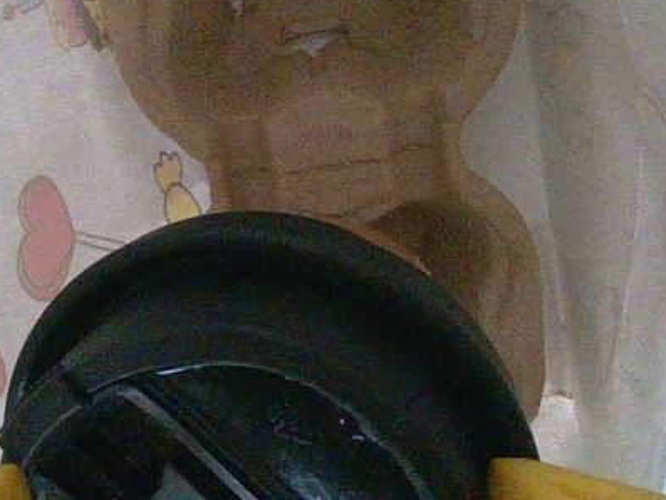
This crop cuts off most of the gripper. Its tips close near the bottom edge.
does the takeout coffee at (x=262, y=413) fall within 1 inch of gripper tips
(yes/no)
yes
